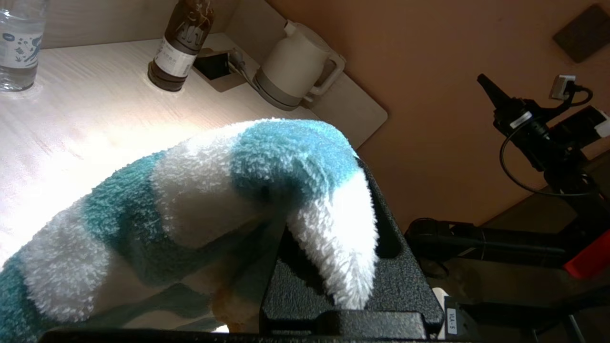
**Does the camera see point (148, 43) at a greater distance than point (487, 317)?**
yes

**Quick sanity check: point (359, 55) more than 2 metres out from the camera?**
no

**How far does point (334, 17) lie from the point of view of this shot? Measure in m. Round it.**
approx. 0.80 metres

**If you measured straight from point (479, 219) to point (487, 317) with a ruler, what would you get? Measure in m. Round it.**
approx. 0.57 metres

